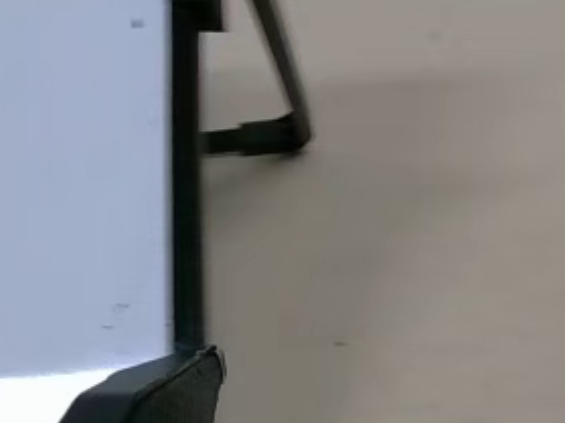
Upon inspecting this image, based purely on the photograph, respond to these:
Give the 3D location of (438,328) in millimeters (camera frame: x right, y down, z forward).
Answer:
(37, 28, 185)

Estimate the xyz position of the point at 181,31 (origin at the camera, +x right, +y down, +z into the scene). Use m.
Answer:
(-0.019, -0.034, 0.161)

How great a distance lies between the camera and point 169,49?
0.522ft

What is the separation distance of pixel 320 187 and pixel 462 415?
0.103 metres

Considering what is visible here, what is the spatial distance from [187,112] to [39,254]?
3.6 centimetres

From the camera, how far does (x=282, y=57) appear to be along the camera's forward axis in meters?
0.219

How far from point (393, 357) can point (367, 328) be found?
0.48 inches

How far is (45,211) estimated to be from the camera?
14.8 cm

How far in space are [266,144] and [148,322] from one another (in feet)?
0.445

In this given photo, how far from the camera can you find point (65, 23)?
16.3cm

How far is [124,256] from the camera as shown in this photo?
0.143 m

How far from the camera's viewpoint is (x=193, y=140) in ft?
0.496

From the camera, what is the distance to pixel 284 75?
230 mm

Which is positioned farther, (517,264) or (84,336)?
(517,264)

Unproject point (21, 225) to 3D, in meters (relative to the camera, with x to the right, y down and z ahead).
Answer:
(-0.045, 0.003, 0.147)

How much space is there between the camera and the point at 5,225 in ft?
0.484

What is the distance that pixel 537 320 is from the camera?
0.600ft

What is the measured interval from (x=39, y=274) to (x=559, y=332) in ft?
0.369

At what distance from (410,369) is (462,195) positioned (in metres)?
0.075
